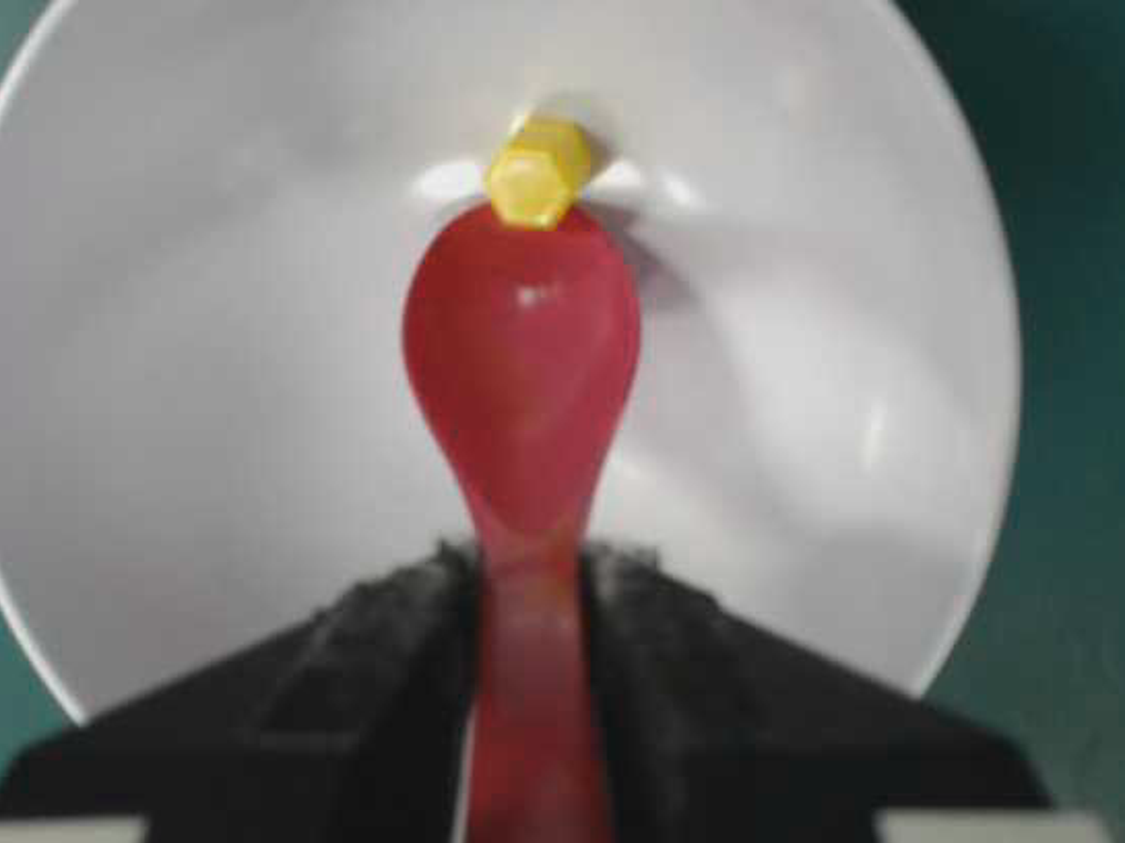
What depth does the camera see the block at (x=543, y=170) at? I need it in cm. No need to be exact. 20 cm
